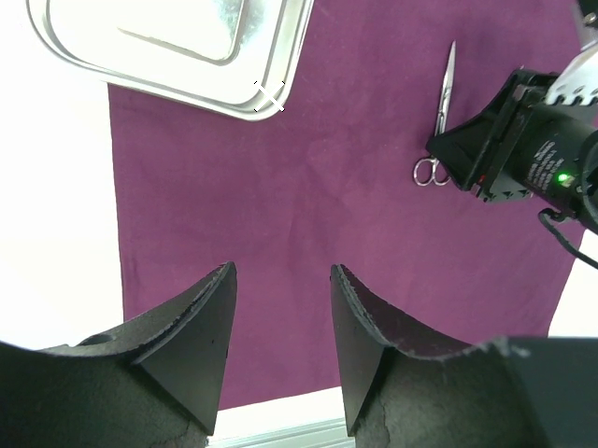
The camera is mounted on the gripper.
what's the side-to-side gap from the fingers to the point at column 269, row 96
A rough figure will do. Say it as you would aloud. Left: two centimetres.
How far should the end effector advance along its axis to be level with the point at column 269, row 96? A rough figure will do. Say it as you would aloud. Seventeen centimetres.
